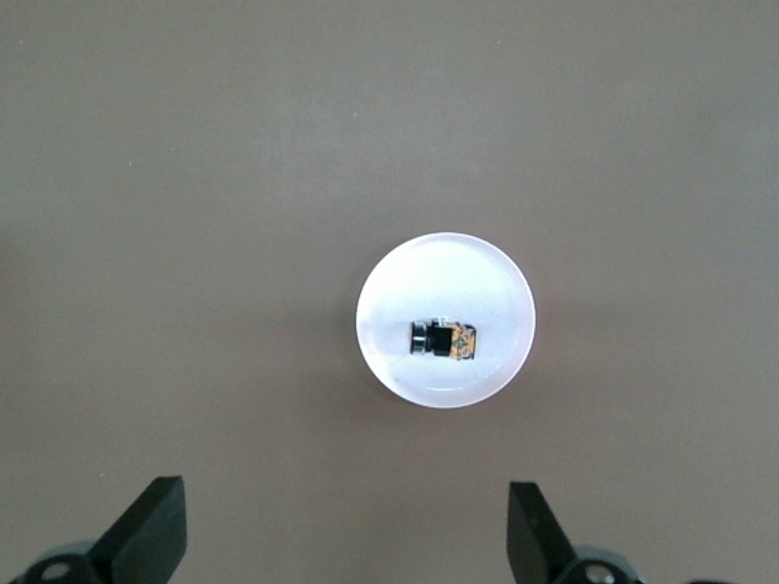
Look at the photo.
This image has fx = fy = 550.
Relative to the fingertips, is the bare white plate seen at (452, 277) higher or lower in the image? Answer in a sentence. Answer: The bare white plate seen at (452, 277) is higher in the image.
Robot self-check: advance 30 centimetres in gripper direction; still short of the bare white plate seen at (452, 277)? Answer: Yep.
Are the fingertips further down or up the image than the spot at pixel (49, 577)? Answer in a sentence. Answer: In the image, the fingertips appear further up.
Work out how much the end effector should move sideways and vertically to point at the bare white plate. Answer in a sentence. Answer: Relative to where the gripper currently aims, the bare white plate lies 8.2 centimetres right and 2.9 centimetres up.
